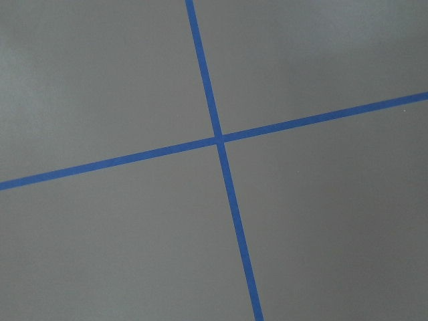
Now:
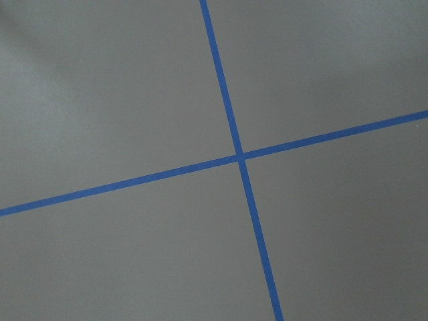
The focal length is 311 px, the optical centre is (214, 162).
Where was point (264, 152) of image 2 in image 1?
[245, 134]
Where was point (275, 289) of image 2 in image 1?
[253, 280]
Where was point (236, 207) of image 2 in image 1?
[213, 194]
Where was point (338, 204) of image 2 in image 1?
[321, 191]
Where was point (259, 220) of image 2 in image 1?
[238, 208]
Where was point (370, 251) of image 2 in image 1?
[353, 240]
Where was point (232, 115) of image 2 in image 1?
[211, 94]
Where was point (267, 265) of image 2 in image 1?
[246, 255]
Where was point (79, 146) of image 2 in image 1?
[38, 124]
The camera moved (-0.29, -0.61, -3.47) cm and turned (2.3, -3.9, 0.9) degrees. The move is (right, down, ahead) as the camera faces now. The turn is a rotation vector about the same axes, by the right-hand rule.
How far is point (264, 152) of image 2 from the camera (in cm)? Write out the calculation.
Match in image 1: (245, 134)
Lens distortion: small
With the camera's turn undone = (245, 134) rotated by (-2.3, 3.9, -0.9) degrees = (266, 146)
Shift in y = 146 - 152 = -6 px, too small to triangulate
Depth by eye ≈ 43.1 cm
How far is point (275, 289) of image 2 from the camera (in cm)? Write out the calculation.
Match in image 1: (253, 280)
Lens distortion: small
With the camera's turn undone = (253, 280) rotated by (-2.3, 3.9, -0.9) degrees = (278, 295)
Shift in y = 295 - 289 = 6 px, too small to triangulate
Depth by eye ≈ 40.7 cm
